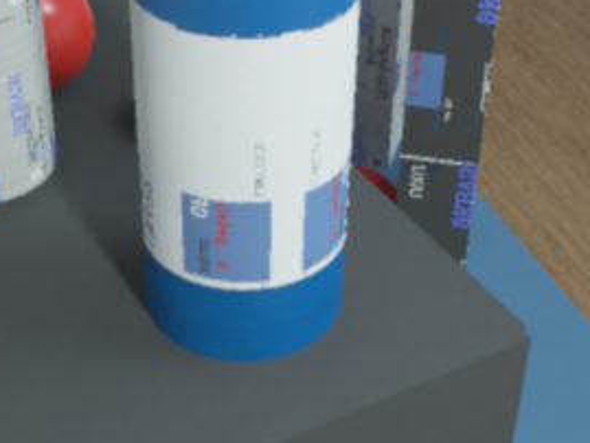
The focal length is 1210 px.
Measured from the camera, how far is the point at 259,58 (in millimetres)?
431

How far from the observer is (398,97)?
1.100 m

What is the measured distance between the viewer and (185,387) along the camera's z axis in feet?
1.654

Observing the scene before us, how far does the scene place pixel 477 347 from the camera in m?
0.526

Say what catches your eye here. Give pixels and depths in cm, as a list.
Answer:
- box (452,51): 77.1 cm
